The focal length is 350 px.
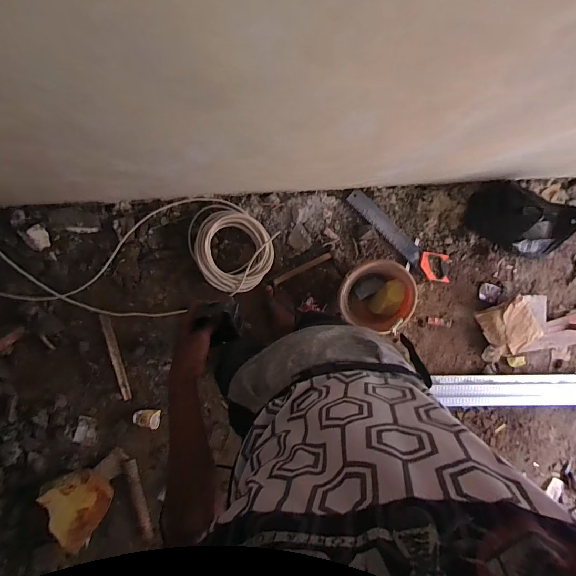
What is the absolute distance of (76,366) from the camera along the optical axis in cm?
128.1

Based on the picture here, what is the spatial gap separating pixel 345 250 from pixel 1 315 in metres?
1.282

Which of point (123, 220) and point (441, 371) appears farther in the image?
point (441, 371)

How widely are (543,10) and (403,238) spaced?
3.630ft

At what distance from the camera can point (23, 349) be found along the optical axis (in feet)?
4.063

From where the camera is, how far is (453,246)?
4.953ft

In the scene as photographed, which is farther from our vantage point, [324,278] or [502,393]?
[502,393]

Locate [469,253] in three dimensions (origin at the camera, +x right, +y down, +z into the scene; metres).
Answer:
(0.800, -0.152, 1.538)

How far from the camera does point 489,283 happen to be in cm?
158.3

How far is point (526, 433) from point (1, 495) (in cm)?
220.1

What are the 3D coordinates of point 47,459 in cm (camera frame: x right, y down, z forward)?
(-88.5, 63.0, 128.0)

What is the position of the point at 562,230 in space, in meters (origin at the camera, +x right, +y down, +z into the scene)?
(1.057, -0.219, 1.341)

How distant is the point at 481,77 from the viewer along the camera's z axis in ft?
1.712

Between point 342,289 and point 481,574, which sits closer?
point 481,574

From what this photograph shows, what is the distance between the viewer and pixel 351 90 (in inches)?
20.64

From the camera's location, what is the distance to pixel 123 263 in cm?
132.2

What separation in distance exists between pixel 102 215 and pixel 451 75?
1.199 m

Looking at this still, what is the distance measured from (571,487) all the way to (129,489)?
80.93 inches

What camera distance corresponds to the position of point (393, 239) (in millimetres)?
1466

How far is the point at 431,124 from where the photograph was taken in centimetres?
71.9

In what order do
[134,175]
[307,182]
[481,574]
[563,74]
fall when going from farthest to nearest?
1. [307,182]
2. [134,175]
3. [563,74]
4. [481,574]

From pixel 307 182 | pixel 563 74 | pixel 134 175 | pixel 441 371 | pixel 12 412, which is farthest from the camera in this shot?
pixel 441 371

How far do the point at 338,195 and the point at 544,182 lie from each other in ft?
3.139
